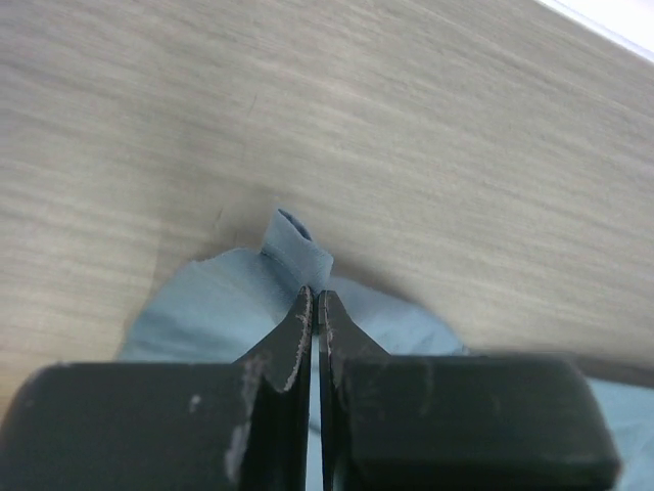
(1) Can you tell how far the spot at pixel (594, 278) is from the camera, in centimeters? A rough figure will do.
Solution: 32 cm or so.
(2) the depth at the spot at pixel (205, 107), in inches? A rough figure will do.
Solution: That's 9 in.
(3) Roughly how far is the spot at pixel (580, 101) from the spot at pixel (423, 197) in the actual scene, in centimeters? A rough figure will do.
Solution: It comes to 15 cm.
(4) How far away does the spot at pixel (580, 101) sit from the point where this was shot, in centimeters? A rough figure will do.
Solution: I'd estimate 30 cm.
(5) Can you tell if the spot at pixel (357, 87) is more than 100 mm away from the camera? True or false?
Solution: True
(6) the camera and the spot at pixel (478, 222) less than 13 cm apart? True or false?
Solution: False
